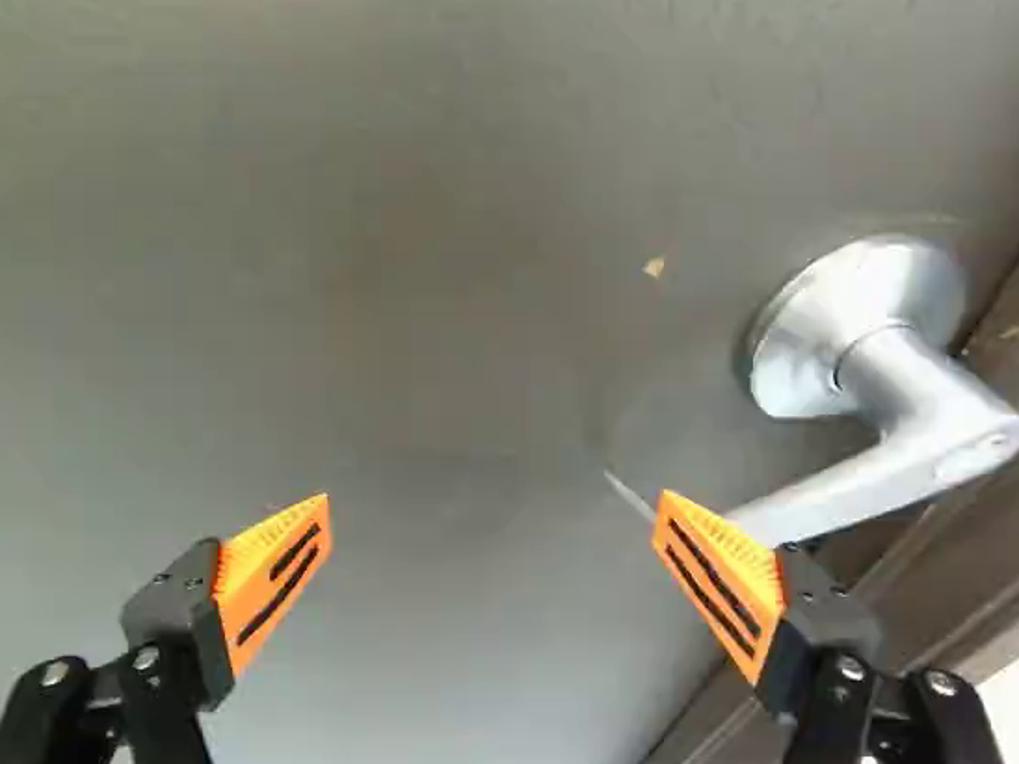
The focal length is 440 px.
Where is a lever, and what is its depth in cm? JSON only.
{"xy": [880, 480], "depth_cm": 14.1}
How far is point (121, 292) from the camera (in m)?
0.162
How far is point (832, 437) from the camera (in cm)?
23.3
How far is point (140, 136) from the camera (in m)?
0.134
